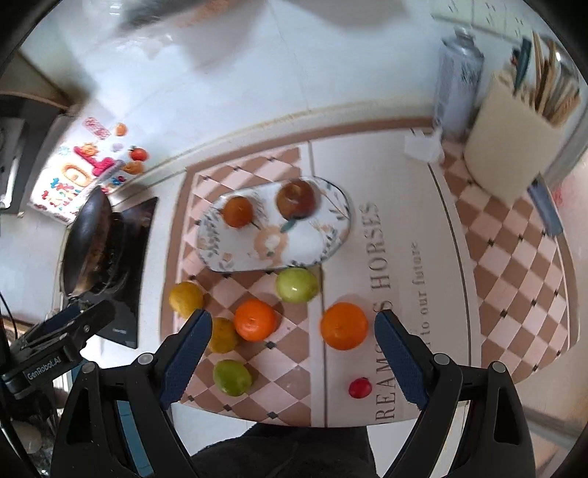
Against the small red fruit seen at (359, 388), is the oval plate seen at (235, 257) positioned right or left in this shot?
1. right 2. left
2
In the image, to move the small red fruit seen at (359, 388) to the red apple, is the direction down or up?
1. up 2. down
1
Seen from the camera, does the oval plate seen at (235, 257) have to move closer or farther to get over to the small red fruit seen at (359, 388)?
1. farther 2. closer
2
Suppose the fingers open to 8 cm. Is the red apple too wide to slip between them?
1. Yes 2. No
2
